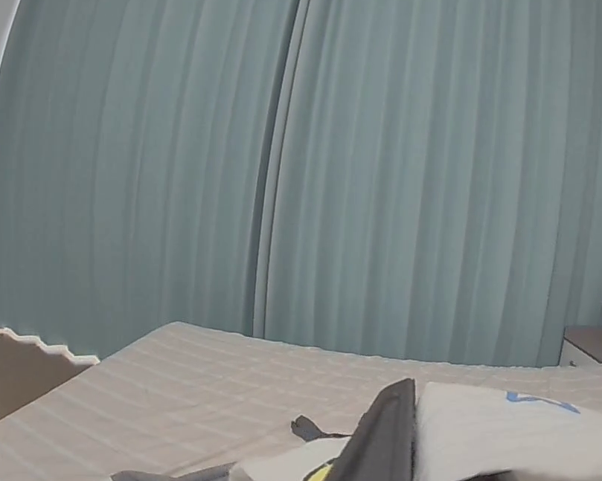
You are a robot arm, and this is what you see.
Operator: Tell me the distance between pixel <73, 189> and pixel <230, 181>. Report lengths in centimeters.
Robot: 79.9 cm
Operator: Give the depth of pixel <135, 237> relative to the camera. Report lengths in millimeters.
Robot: 1719 mm
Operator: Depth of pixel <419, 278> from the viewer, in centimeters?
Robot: 151.8 cm
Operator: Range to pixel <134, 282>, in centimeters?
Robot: 174.6 cm
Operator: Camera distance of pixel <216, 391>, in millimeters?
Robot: 1016 mm
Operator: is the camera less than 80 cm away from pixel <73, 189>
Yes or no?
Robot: No
